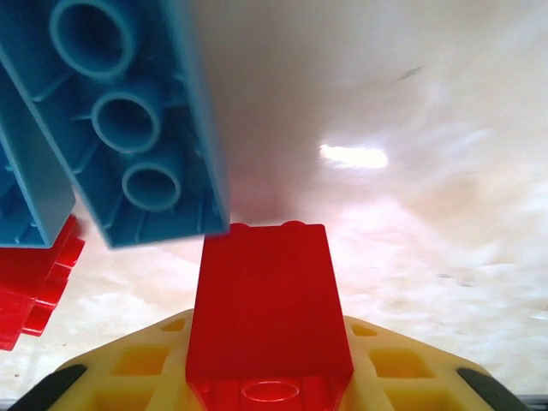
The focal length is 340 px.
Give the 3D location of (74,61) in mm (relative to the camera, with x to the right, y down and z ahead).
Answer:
(-37, -28, 63)

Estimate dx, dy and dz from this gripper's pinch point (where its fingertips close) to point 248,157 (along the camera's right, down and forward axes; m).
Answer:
(-0.007, -0.049, 0.007)

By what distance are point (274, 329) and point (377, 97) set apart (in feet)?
0.219

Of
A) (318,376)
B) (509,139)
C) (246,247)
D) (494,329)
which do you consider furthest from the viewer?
(494,329)

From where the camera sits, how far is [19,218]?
0.280 ft

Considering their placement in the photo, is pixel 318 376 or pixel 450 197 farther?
pixel 450 197

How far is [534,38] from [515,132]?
2.8cm

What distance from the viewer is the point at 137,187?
0.080 m

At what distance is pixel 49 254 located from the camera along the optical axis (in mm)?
94

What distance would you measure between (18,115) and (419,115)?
3.93 inches

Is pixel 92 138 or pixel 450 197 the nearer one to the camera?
pixel 92 138

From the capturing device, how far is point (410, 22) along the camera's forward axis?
3.18 inches

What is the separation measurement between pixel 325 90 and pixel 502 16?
4.5 centimetres

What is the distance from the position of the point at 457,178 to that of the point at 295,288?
7.5cm

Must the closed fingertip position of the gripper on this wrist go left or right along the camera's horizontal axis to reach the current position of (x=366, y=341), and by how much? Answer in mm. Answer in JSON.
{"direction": "right", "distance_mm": 21}

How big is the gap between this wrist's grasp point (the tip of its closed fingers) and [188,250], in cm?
4.6

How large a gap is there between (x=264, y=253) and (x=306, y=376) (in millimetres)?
30

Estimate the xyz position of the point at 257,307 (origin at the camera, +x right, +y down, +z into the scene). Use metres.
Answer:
(-0.002, 0.021, 0.071)

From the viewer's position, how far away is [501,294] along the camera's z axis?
0.527 feet

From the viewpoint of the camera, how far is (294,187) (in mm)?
110

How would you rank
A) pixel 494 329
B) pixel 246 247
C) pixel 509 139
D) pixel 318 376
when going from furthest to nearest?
pixel 494 329 → pixel 509 139 → pixel 246 247 → pixel 318 376

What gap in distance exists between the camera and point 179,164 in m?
0.078

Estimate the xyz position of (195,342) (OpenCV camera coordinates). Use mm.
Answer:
(-14, 26, 66)

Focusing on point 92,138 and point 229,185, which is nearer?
point 92,138

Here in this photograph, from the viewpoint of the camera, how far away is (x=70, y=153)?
2.83 inches

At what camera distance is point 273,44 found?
0.081 metres

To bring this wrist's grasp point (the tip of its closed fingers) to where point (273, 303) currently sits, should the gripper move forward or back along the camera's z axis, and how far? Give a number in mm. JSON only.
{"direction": "back", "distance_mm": 22}
